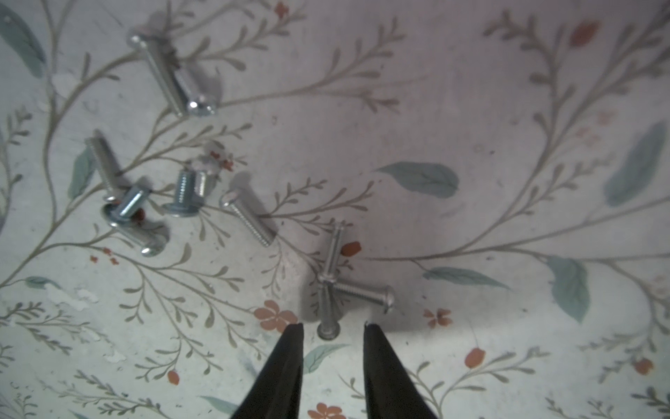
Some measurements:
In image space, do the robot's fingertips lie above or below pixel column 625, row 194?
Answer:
below
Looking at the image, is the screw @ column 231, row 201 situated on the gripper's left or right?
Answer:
left
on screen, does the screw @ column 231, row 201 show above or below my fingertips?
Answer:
above
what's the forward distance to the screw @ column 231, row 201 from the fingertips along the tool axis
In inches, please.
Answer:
0.4 inches
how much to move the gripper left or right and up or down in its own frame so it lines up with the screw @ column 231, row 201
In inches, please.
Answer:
left 1.4 inches, up 2.1 inches
